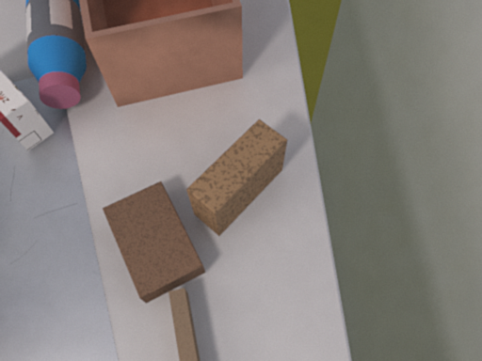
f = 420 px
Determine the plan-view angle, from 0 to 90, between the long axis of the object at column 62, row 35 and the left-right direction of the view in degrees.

76

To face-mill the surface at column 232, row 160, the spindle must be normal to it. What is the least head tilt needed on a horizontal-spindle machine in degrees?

90

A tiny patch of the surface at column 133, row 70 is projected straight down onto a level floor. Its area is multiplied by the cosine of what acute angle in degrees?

90

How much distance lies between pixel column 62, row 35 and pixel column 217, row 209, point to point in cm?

20

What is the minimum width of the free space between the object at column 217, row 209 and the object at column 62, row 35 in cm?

13

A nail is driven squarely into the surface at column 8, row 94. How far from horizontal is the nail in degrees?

90

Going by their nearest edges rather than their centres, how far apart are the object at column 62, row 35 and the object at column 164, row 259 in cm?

10

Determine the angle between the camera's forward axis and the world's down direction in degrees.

25

